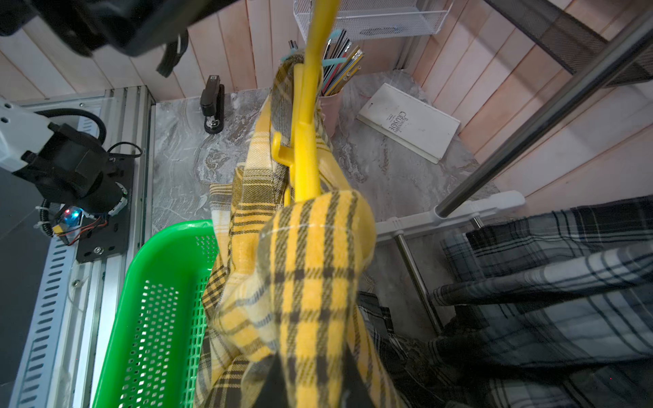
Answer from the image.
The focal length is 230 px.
Check whether the distance from the camera to the spot at (544,30) exceeds 50 centimeters.
1: Yes
2: No
-> 2
which of the spot at (167,315) and the spot at (528,56) does the camera see from farther away
1: the spot at (528,56)
2: the spot at (167,315)
-> 1
Length of the straight line joining the spot at (167,315) and the spot at (544,30)?
1: 201 centimeters
2: 62 centimeters
3: 111 centimeters
-> 2
Estimate the distance between the camera and the spot at (128,201).
1: 21 centimeters
2: 42 centimeters
3: 30 centimeters
4: 58 centimeters
-> 2
Which is farther out, the spot at (485,294) or the spot at (99,239)?
1: the spot at (99,239)
2: the spot at (485,294)
-> 1
I'd like the distance from the camera to the spot at (458,192).
1: 53 centimeters
2: 83 centimeters
3: 129 centimeters
4: 34 centimeters
-> 4
I want to know how far the spot at (528,56) is from the spot at (485,294).
1: 21 centimeters
2: 10 centimeters
3: 47 centimeters
4: 4 centimeters
-> 3
